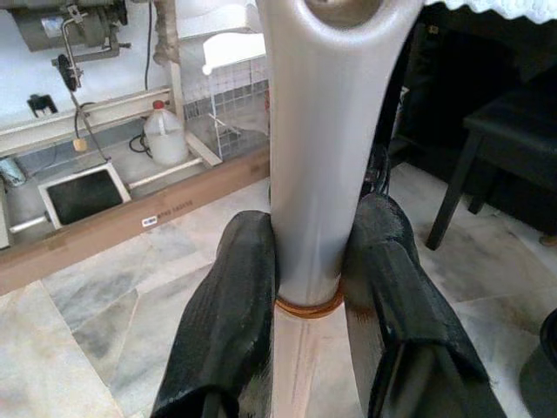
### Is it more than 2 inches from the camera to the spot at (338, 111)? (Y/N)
Y

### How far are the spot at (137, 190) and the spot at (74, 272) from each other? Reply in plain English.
Roughly 13.3 inches.

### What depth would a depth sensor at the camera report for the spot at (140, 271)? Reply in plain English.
40.6 inches from the camera.

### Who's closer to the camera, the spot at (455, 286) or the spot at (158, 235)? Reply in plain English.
That would be the spot at (455, 286).

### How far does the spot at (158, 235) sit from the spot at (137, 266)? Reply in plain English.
5.0 inches

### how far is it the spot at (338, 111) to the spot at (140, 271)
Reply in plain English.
Estimated: 42.3 inches.

